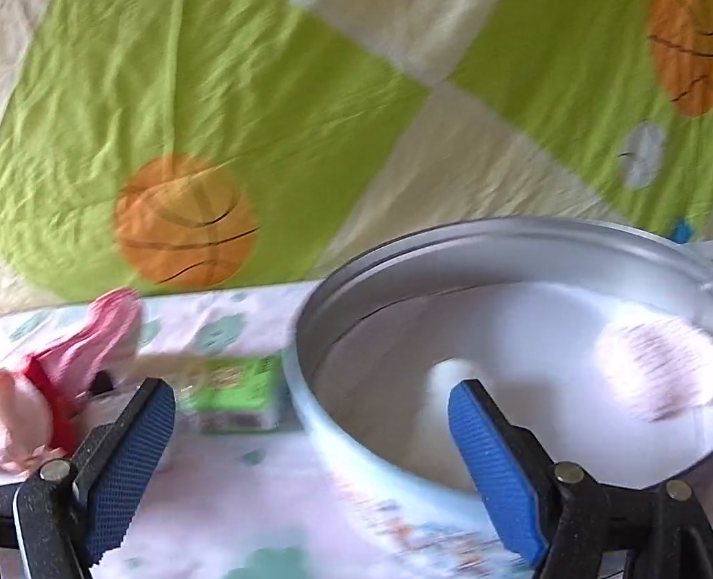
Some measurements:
What's the depth to the point at (384, 135)? Answer in cm. Return JSON.
Answer: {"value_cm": 34.1}
What's the depth to the point at (145, 238)? Answer in cm. Return JSON.
Answer: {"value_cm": 37.6}
What's the depth to the point at (499, 277)? Answer in cm. Return JSON.
Answer: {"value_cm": 35.0}
What's the depth to the point at (663, 264)? Answer in cm. Return JSON.
Answer: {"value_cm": 25.3}
What's the depth to the point at (447, 308)? Answer in cm. Return JSON.
Answer: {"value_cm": 32.9}
What's the depth to the point at (84, 68)? Answer in cm. Return JSON.
Answer: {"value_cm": 28.7}
Report the depth value at the point at (305, 85). Answer in cm. Return JSON.
Answer: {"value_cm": 30.8}
